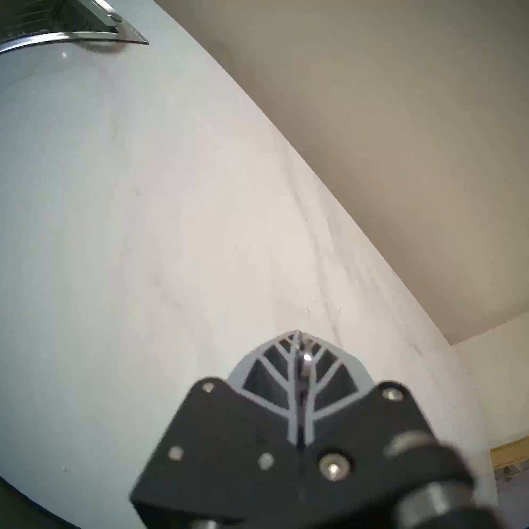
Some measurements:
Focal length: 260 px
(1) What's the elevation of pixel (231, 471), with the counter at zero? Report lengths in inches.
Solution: approx. 5.9 inches
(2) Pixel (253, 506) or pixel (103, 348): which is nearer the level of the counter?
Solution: pixel (103, 348)
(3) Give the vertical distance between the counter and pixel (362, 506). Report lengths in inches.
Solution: approx. 6.8 inches
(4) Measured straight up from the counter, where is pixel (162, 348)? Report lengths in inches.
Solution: approx. 0.0 inches
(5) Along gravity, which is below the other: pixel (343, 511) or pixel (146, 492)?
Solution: pixel (146, 492)
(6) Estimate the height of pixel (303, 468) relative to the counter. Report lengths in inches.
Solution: approx. 6.4 inches
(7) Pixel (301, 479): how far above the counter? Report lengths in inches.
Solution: approx. 6.4 inches
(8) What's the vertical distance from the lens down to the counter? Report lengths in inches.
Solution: approx. 8.0 inches
